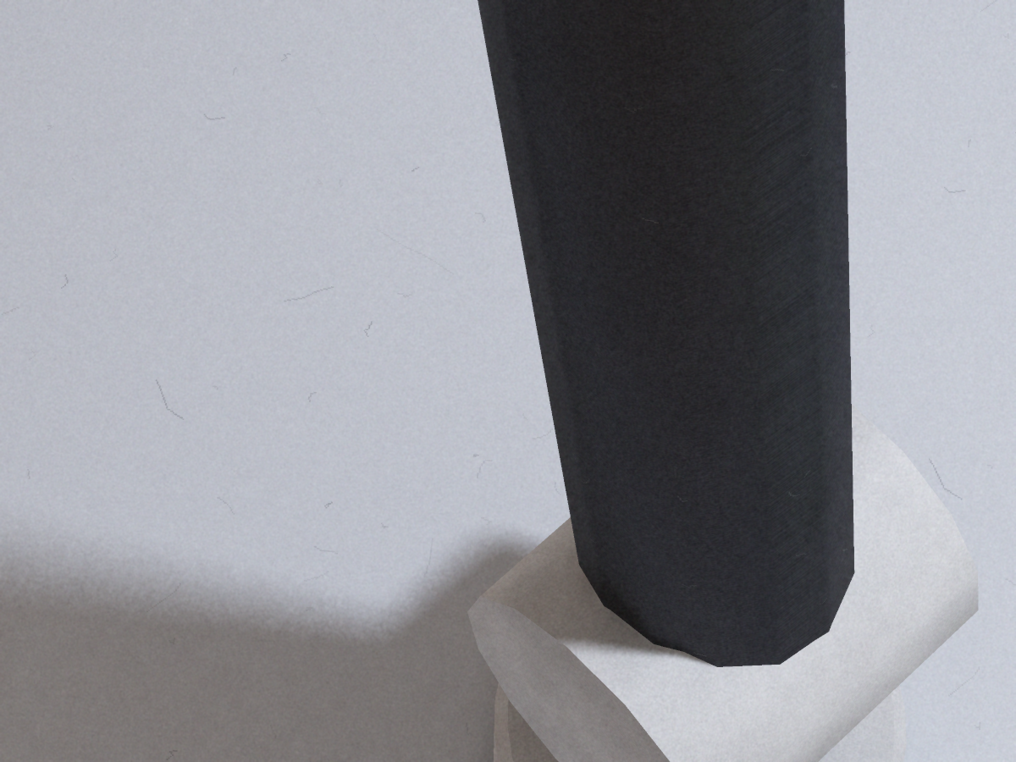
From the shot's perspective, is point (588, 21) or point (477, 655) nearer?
point (588, 21)

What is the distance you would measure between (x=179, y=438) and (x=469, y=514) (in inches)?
3.84

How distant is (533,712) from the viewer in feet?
2.69

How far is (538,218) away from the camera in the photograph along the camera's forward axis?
2.010 feet

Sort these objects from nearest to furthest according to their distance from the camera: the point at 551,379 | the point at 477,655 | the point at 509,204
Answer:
1. the point at 551,379
2. the point at 477,655
3. the point at 509,204

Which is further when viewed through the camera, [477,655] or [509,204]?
[509,204]

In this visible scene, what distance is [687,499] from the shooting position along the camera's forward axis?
2.240 feet

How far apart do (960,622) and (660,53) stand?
30.1cm

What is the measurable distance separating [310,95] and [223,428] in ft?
0.42

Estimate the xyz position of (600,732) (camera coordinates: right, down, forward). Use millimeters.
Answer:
(24, 93, 779)

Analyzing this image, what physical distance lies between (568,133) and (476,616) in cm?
25.1

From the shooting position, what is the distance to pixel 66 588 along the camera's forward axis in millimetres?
936

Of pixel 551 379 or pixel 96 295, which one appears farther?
pixel 96 295

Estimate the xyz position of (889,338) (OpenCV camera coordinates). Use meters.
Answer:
(0.126, -0.014, 0.977)

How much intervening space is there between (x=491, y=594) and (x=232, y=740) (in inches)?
6.60

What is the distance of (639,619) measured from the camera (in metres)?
0.74

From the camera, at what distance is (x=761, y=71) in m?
0.56

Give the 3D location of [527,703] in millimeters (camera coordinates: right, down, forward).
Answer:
(5, 89, 817)

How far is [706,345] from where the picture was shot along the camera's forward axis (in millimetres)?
628

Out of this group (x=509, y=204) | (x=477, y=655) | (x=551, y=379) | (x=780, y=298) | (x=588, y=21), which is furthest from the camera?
(x=509, y=204)

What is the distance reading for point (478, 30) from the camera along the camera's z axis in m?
1.03

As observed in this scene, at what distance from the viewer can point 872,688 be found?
2.571 ft

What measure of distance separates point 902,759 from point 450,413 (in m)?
0.19
